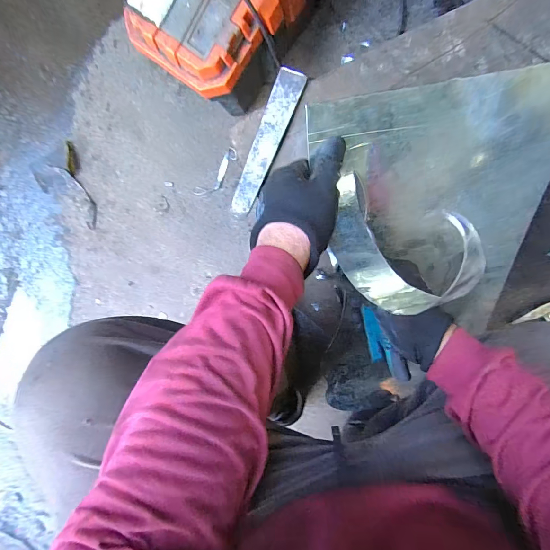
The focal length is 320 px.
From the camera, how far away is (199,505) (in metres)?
0.22

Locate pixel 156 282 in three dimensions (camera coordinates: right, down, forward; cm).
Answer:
(-27.5, 1.7, 75.3)

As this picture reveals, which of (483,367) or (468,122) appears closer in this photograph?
(483,367)

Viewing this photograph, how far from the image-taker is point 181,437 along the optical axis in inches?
8.78

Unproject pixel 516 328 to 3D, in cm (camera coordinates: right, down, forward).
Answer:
(33.6, 7.4, 45.3)

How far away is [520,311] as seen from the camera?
25.25 inches

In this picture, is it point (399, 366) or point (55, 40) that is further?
point (55, 40)

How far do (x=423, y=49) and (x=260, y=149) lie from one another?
206 mm

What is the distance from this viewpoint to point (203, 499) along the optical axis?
0.720 ft

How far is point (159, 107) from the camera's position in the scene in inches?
27.60

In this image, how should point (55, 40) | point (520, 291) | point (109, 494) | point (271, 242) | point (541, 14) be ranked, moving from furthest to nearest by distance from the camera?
point (55, 40) → point (520, 291) → point (541, 14) → point (271, 242) → point (109, 494)

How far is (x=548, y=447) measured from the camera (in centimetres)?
26.2

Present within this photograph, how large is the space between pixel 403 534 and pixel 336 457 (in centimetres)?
9.7

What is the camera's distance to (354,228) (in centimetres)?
35.9

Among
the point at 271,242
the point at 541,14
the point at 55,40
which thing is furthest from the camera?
the point at 55,40

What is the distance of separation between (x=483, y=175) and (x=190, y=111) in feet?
1.87

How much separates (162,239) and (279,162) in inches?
17.31

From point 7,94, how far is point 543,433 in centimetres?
111.8

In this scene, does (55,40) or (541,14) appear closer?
(541,14)

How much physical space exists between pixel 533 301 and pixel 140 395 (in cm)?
72.5

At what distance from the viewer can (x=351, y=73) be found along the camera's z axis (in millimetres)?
367

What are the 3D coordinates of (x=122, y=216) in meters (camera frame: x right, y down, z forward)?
(-0.351, -0.135, 0.750)

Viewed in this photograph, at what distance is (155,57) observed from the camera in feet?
1.69
